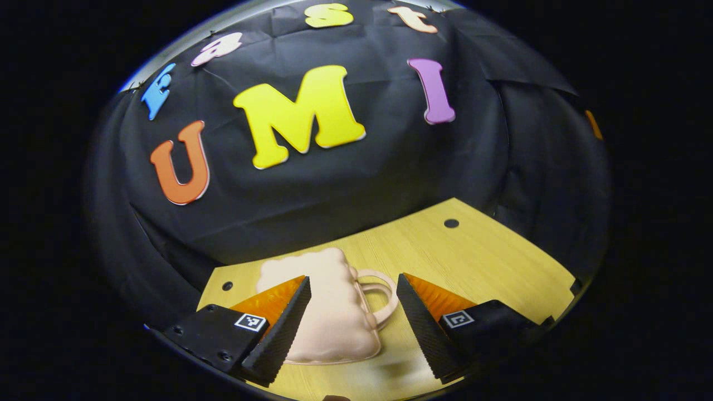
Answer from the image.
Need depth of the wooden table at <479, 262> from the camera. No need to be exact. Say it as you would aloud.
Fourteen inches

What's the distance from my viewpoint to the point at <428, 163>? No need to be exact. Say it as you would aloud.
Twenty-one inches

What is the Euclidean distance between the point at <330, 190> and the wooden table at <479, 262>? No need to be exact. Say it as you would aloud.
Nineteen inches

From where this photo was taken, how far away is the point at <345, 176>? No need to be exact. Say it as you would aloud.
Nineteen inches

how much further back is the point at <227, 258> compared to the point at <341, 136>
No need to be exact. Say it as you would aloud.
Three inches

